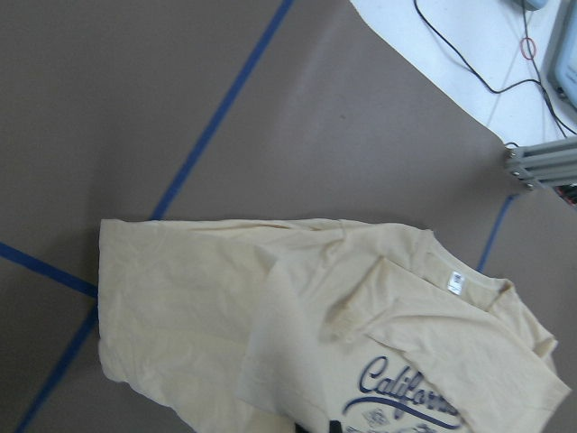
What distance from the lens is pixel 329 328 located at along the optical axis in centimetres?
45.1

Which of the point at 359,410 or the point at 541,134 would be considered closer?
the point at 359,410

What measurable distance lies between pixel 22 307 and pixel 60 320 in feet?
0.103

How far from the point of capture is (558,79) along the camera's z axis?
30.59 inches

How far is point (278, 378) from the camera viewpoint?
180 millimetres

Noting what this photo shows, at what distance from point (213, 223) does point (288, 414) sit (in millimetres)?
261

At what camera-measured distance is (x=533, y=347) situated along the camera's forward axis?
1.954 ft

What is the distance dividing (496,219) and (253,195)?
353 millimetres

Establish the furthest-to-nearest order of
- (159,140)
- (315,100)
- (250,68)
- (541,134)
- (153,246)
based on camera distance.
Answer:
1. (541,134)
2. (315,100)
3. (250,68)
4. (159,140)
5. (153,246)

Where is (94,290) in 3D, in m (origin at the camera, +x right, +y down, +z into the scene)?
(-0.170, 0.062, 0.366)

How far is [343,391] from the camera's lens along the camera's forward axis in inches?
18.26

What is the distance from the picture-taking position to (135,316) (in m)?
0.344

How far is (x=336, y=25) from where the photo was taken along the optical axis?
48.1cm

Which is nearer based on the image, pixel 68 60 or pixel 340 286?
pixel 68 60

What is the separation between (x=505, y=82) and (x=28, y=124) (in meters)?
0.744

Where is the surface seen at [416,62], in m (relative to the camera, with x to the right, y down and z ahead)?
(0.202, -0.249, 0.667)

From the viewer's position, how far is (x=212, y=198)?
41.4 cm

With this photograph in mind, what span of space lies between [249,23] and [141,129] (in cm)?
16.1

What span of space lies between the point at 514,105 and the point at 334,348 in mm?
582

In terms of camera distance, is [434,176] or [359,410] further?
[434,176]

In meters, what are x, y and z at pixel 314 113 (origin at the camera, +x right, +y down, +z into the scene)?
(0.028, -0.117, 0.465)

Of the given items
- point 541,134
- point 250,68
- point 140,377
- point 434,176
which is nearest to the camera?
point 140,377

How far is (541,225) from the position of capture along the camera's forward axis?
24.23 inches
